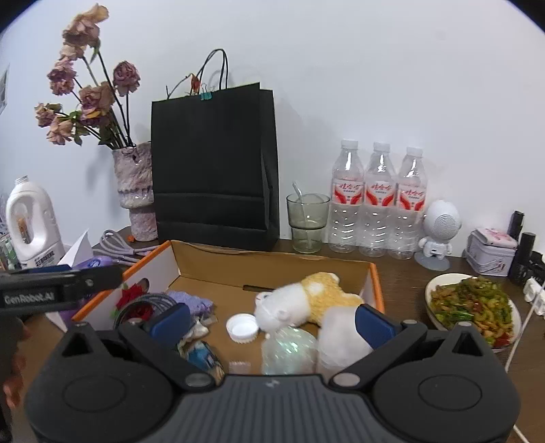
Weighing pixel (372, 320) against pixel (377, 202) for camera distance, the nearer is pixel (372, 320).
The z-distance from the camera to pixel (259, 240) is 0.475 m.
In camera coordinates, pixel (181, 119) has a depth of 0.427 m.
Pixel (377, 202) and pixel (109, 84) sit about 0.578 m from each other.
